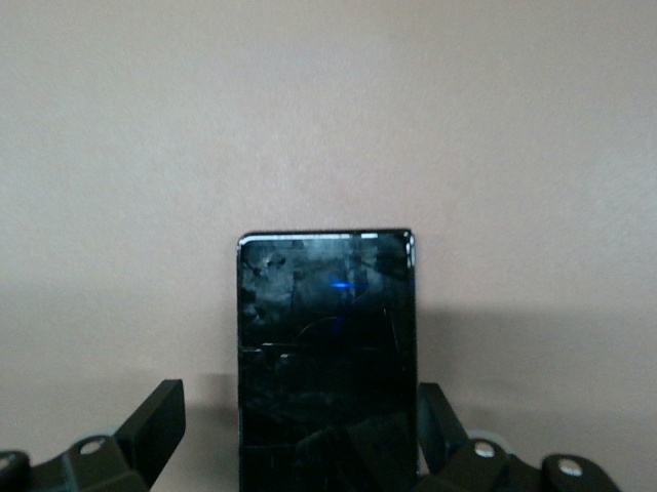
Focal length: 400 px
The move that takes the tool tip to the phone at (326, 351), in its own frame, is 0.4in to the right, 0.8in up and 0.1in back.
